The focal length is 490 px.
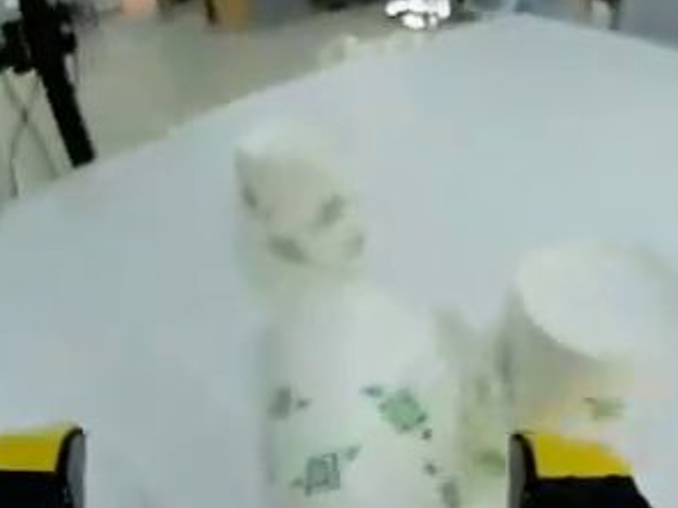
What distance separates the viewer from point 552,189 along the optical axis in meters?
0.303

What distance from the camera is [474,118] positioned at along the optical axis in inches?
16.04

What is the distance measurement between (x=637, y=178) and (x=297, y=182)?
0.260m

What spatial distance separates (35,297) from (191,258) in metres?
0.105

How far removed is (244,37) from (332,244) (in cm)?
441.6

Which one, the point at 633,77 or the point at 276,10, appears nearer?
the point at 633,77

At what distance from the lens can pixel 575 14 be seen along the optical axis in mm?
1675

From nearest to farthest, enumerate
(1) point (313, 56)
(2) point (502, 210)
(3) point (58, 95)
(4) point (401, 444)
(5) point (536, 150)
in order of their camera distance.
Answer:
(4) point (401, 444), (2) point (502, 210), (5) point (536, 150), (3) point (58, 95), (1) point (313, 56)

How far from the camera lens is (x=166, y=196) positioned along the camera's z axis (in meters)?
0.346

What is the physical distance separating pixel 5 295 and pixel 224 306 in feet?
0.519

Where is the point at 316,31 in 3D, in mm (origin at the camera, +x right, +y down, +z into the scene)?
(-175, -1969, 4006)

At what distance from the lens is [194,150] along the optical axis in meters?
0.411

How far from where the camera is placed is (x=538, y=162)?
0.336m

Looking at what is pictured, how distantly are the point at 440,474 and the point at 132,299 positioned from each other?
0.662ft

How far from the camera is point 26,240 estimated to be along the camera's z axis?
0.318m

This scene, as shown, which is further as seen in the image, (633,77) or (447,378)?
(633,77)

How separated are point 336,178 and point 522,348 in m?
0.119

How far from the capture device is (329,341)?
0.448 ft

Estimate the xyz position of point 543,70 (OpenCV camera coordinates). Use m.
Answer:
(0.248, -0.213, 0.517)

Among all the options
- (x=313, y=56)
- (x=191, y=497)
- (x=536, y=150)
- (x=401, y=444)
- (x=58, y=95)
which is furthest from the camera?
(x=313, y=56)

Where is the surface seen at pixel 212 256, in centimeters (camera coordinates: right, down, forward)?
(-7.4, 0.2, 28.0)

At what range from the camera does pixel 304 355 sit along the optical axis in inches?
5.36

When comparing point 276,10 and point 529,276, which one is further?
point 276,10
